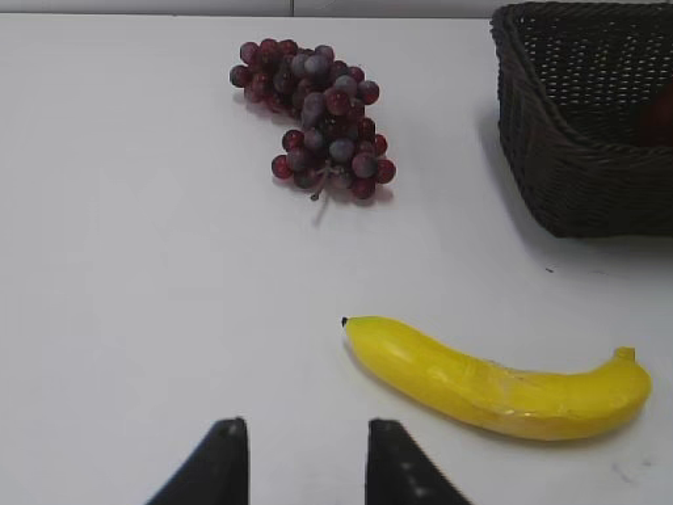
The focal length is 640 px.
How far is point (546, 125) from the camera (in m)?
0.38
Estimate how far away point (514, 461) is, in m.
0.34
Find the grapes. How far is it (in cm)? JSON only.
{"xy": [319, 117], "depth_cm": 43.6}
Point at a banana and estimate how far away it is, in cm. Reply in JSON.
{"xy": [503, 386], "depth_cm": 32.9}
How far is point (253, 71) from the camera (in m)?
0.49
